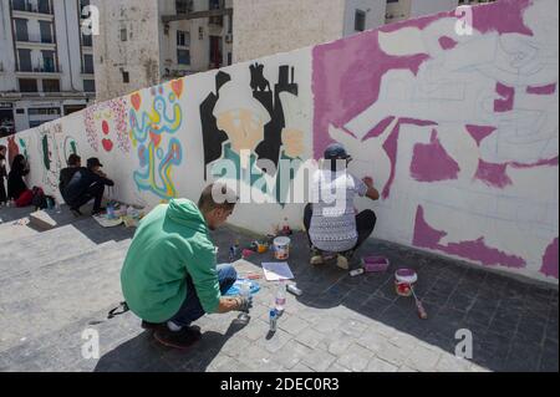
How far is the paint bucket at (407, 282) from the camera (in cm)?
356.6
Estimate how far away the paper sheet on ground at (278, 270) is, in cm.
425.4
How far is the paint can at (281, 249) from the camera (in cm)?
458.2
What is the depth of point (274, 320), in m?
3.16
